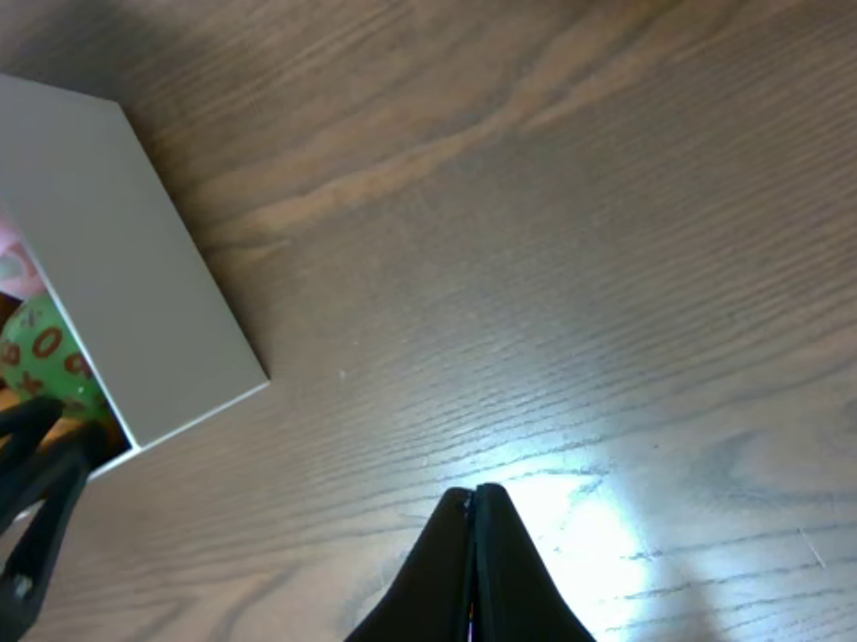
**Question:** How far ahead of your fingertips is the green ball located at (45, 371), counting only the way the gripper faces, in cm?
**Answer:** 15.6 cm.

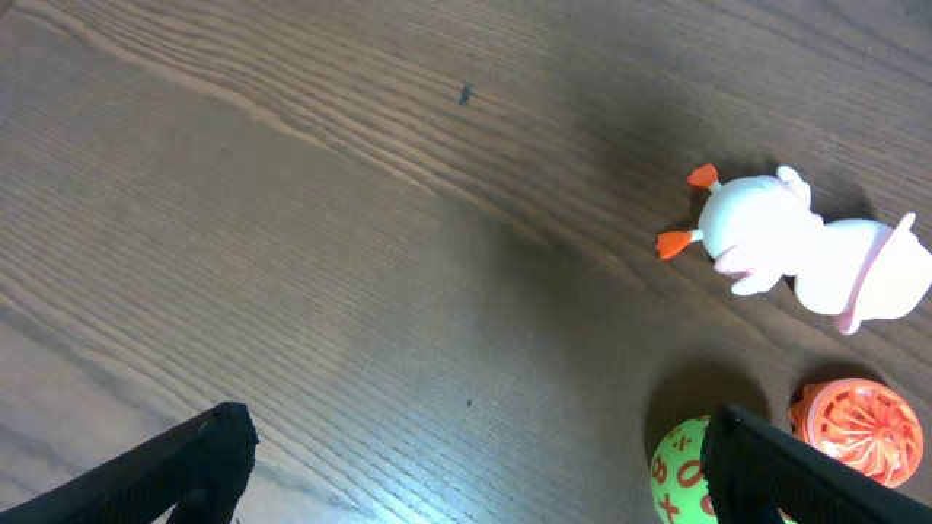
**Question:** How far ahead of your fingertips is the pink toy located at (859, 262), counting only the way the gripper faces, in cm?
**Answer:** 13.3 cm.

